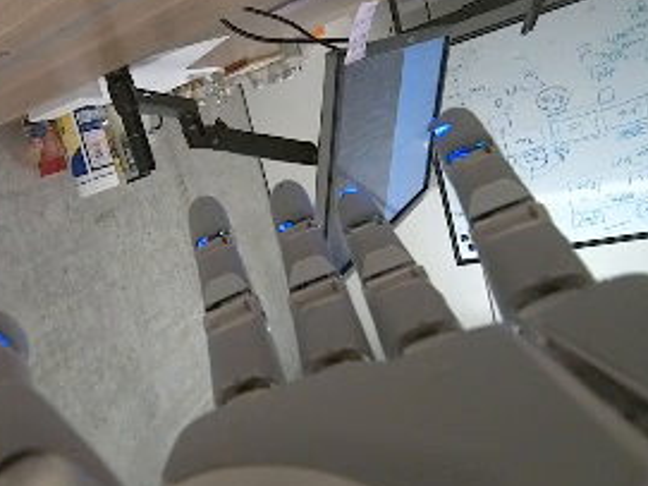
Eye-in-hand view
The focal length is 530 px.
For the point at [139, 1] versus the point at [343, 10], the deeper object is the point at [343, 10].
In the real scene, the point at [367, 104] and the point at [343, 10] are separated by 51 centimetres, point to point.
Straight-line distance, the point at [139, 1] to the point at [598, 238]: 197 centimetres.
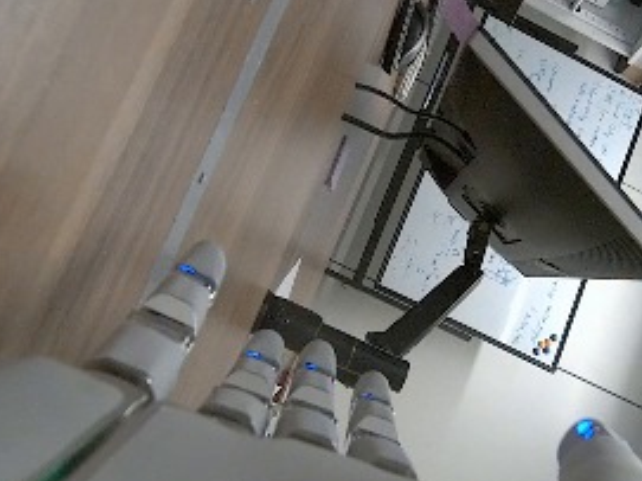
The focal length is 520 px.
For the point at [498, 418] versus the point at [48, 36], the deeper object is the point at [498, 418].
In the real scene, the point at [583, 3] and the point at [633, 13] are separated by 23 centimetres, point to point.
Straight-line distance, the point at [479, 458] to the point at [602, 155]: 128 centimetres.
